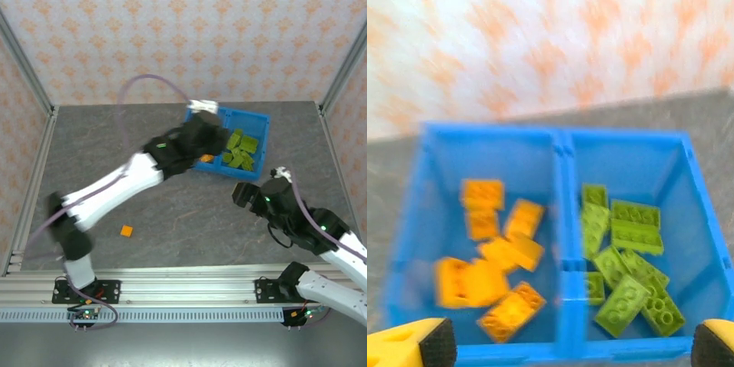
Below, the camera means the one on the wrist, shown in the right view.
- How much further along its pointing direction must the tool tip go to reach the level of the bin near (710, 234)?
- 24 centimeters
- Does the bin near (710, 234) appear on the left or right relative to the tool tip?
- Right
